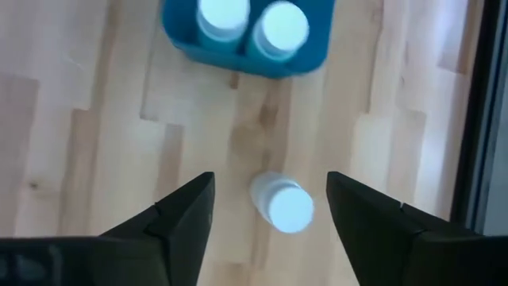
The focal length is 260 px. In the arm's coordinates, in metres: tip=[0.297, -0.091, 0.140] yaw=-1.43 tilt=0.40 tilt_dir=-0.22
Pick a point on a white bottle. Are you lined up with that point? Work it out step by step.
White bottle: at (282, 201)
Where the gripper would land: (240, 162)
Offset right in the image ≈ 0.026 m
Offset up in the image ≈ -0.025 m
Image right, in the arm's axes = (cos(yaw), sin(yaw)) = (cos(-1.43), sin(-1.43)) = (0.140, -0.990)
Image up, in the arm's axes = (-sin(yaw), cos(yaw)) = (0.990, 0.140)
Move = offset right · image right + offset up · image up = 0.026 · (0.140, -0.990) + (-0.025) · (0.990, 0.140) = (-0.021, -0.029) m
Target = tip + move = (0.297, -0.091) + (-0.021, -0.029) = (0.276, -0.120) m
Distance to move = √((-0.021)² + (-0.029)²) = 0.036 m
Lined up (within 0.02 m)? 0.036 ≥ 0.02, so no
